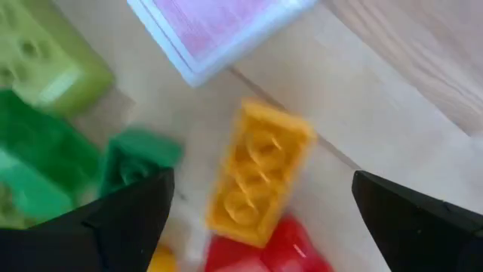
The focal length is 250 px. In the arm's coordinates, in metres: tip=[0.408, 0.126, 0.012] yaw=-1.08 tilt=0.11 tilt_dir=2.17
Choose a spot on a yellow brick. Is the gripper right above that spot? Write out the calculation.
Yellow brick: pixel (258, 175)
Spot straight below the gripper: (264, 178)
Gap right in the image ≈ -0.003 m
Gap up in the image ≈ 0.001 m
Image right, in the arm's axes = (cos(yaw), sin(yaw)) = (cos(-1.08), sin(-1.08)) = (0.471, -0.882)
Image up, in the arm's axes = (-sin(yaw), cos(yaw)) = (0.882, 0.471)
Move = gap right · image right + gap up · image up = -0.003 · (0.471, -0.882) + 0.001 · (0.882, 0.471) = (-0.001, 0.003) m
Goal = tip + move = (0.408, 0.126) + (-0.001, 0.003) = (0.407, 0.129) m
Distance to move = √((-0.001)² + 0.003²) = 0.003 m
Lined up (within 0.02 m)? 0.003 < 0.02, so yes
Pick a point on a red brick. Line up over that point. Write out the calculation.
Red brick: pixel (260, 253)
Spot straight below the gripper: (264, 178)
Gap right in the image ≈ 0.000 m
Gap up in the image ≈ -0.038 m
Image right, in the arm's axes = (cos(yaw), sin(yaw)) = (cos(-1.08), sin(-1.08)) = (0.471, -0.882)
Image up, in the arm's axes = (-sin(yaw), cos(yaw)) = (0.882, 0.471)
Move = gap right · image right + gap up · image up = 0.000 · (0.471, -0.882) + (-0.038) · (0.882, 0.471) = (-0.034, -0.018) m
Goal = tip + move = (0.408, 0.126) + (-0.034, -0.018) = (0.374, 0.108) m
Distance to move = √((-0.034)² + (-0.018)²) = 0.038 m
Already lined up (within 0.02 m)? 0.038 ≥ 0.02, so no
